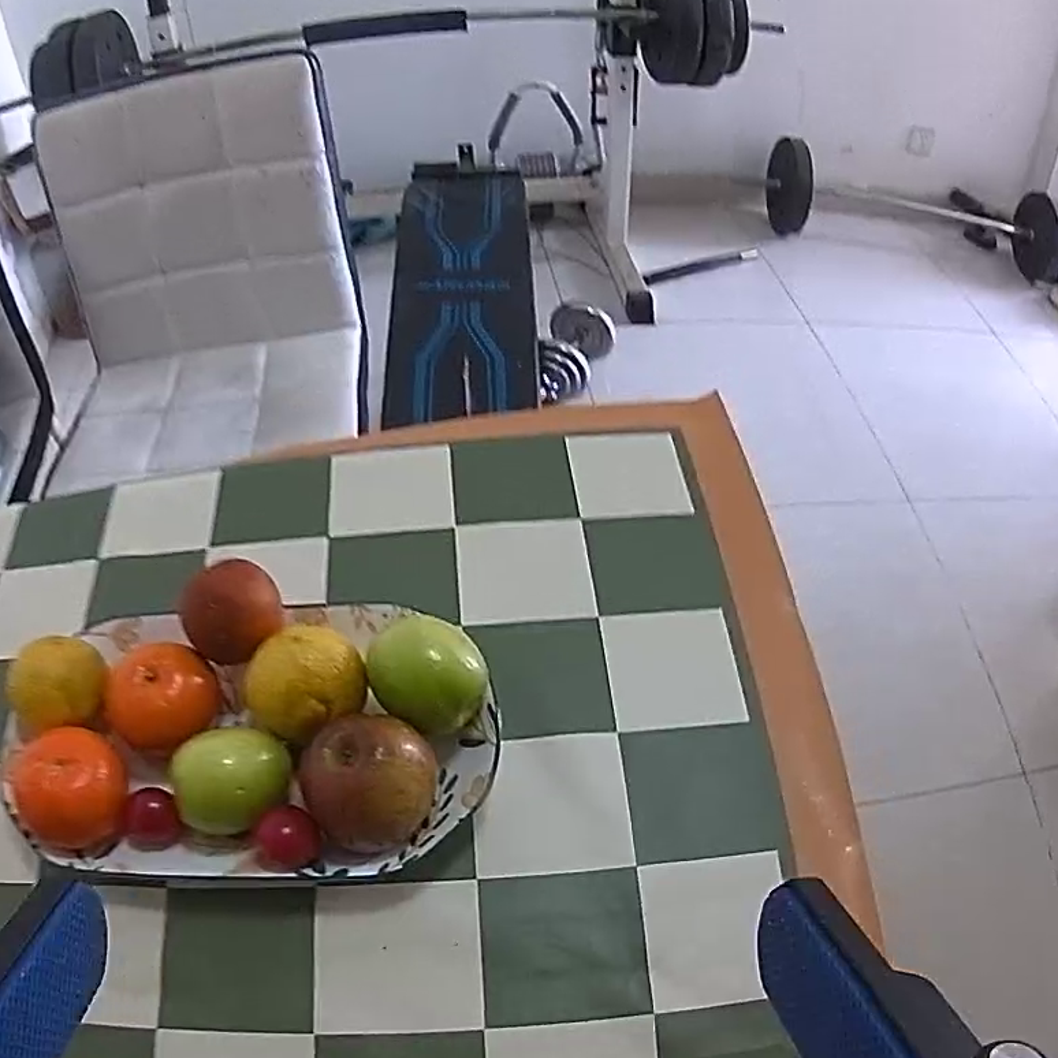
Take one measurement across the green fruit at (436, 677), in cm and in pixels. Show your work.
Actual size ≈ 5.9 cm
Edges: (375, 639), (481, 705)
Apparent size = √((481 - 375)² + (705 - 639)²) = 125 px
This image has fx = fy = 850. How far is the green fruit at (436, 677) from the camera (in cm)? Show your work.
Distance from the camera = focal length · actual size / apparent size = 850 · 5.9 / 125 = 40.1 cm
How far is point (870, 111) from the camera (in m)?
1.762
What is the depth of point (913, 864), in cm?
104.5
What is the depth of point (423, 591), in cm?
49.2
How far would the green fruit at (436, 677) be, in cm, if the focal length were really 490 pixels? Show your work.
Distance from the camera = focal length · actual size / apparent size = 490 · 5.9 / 125 = 23.1 cm
